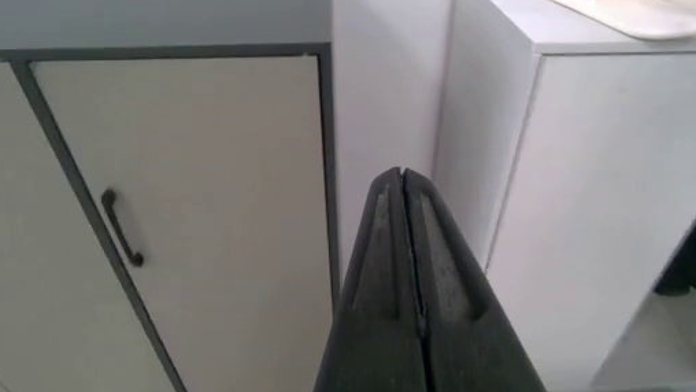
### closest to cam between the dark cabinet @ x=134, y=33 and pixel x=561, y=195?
the dark cabinet @ x=134, y=33

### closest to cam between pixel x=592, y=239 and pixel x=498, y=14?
pixel x=498, y=14

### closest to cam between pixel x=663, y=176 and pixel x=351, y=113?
pixel x=663, y=176

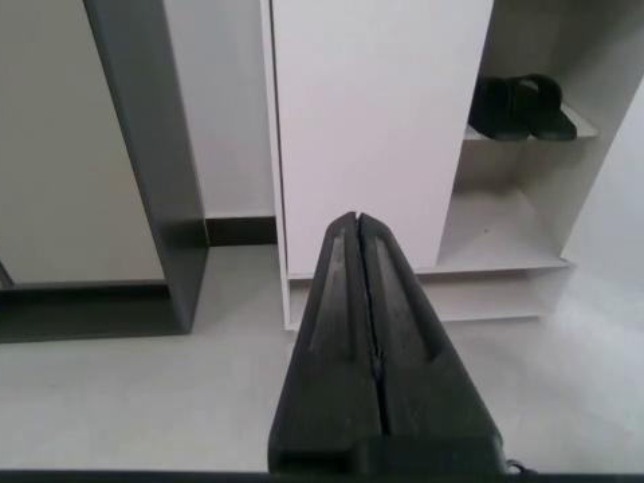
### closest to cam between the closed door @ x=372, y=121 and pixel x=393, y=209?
the closed door @ x=372, y=121

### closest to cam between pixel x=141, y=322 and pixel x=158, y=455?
pixel x=158, y=455

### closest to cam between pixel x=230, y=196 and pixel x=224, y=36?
pixel x=224, y=36

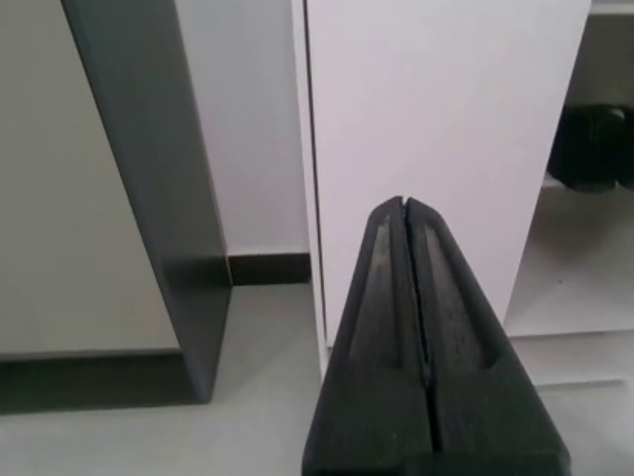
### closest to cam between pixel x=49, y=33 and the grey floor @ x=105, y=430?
pixel x=49, y=33

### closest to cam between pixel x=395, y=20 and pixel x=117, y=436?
pixel x=395, y=20

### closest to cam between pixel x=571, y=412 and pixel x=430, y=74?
pixel x=430, y=74

